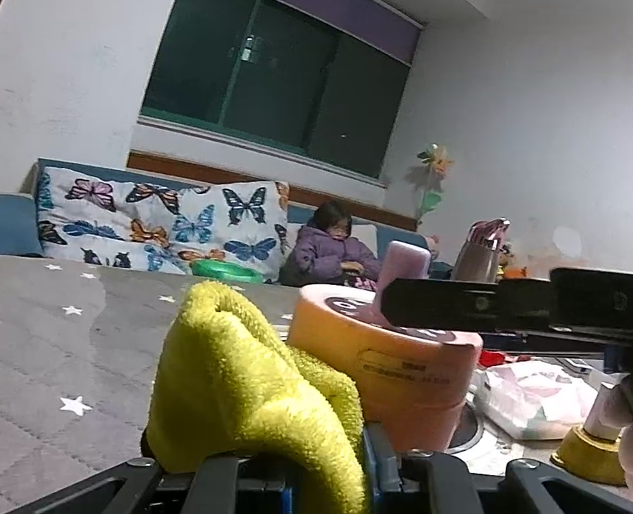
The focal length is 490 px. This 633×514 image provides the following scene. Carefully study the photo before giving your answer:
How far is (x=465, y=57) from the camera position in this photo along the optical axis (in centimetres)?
321.1

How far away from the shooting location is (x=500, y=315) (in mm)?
155

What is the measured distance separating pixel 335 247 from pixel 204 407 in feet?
7.226

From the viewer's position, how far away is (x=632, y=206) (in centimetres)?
212.3

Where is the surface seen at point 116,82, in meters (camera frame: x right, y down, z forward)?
(-0.912, -0.819, 1.984)

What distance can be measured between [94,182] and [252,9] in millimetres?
1812

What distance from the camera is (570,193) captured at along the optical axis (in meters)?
2.439

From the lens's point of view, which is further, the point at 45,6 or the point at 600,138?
the point at 600,138

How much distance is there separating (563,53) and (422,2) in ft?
3.827

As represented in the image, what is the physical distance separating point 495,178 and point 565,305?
2.981 meters

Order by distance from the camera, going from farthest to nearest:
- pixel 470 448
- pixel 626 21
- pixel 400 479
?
pixel 626 21 > pixel 470 448 > pixel 400 479

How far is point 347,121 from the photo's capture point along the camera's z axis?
3.526 metres

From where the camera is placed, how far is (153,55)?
2043 millimetres

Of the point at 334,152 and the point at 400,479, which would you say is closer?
the point at 400,479

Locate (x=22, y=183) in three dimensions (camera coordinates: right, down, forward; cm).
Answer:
(-131.2, -36.4, 186.1)

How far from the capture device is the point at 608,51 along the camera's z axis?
2300 millimetres

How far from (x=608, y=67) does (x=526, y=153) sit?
30.40 inches

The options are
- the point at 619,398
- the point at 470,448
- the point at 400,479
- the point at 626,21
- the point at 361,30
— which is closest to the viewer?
the point at 400,479

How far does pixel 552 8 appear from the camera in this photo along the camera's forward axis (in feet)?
8.655

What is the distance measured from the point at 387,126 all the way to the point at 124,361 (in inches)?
141.68

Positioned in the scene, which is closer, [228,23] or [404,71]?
[228,23]

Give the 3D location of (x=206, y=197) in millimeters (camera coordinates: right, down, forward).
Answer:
(-489, -271, 2118)

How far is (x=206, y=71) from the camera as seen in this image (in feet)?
9.540
